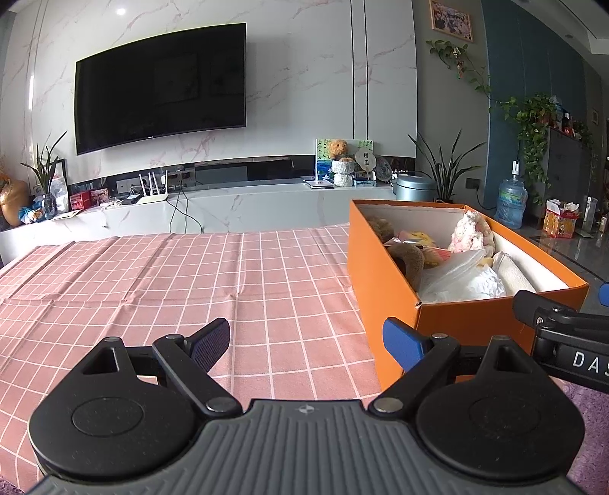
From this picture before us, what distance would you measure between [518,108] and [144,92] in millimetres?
2763

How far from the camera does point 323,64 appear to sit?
147.9cm

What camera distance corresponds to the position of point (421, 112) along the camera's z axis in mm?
1689

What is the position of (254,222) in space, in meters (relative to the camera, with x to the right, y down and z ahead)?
(-0.283, -0.182, 1.586)

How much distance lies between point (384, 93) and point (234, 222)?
127.4 centimetres

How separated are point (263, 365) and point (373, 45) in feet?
6.40

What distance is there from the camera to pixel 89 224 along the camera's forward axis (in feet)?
4.58

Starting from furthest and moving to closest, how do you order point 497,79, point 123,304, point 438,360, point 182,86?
point 497,79 → point 182,86 → point 123,304 → point 438,360

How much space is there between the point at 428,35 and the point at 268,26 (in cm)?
112.8

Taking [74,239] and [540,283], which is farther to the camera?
[74,239]

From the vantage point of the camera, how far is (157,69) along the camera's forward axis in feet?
4.06

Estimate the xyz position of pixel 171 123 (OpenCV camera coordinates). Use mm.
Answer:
(-778, -760, 1400)

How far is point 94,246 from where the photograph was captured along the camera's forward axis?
1.900 ft

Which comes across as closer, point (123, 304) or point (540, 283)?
point (540, 283)

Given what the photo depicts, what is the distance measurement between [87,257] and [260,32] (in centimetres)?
160.4

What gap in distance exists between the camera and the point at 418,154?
1.80 metres

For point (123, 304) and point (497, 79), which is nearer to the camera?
point (123, 304)

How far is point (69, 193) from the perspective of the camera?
4.962 feet

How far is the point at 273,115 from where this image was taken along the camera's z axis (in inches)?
62.12

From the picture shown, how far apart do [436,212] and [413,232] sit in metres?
0.05

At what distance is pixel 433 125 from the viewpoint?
1.73m

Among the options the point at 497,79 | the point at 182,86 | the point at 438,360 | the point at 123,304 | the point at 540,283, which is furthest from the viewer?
the point at 497,79

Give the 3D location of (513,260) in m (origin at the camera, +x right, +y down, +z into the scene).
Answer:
(0.277, 0.008, 0.302)
